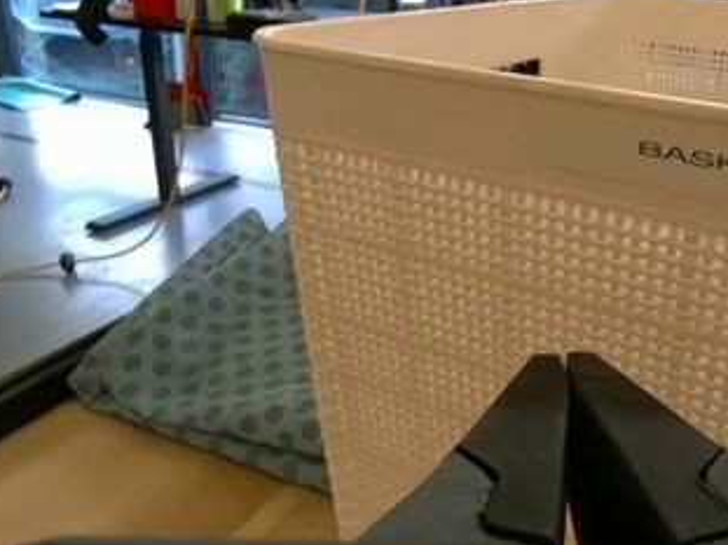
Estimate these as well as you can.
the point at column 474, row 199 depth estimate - 17 cm
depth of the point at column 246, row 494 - 37 cm
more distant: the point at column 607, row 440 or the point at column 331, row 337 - the point at column 331, row 337
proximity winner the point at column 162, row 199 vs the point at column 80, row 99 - the point at column 162, row 199
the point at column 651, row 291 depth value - 16 cm
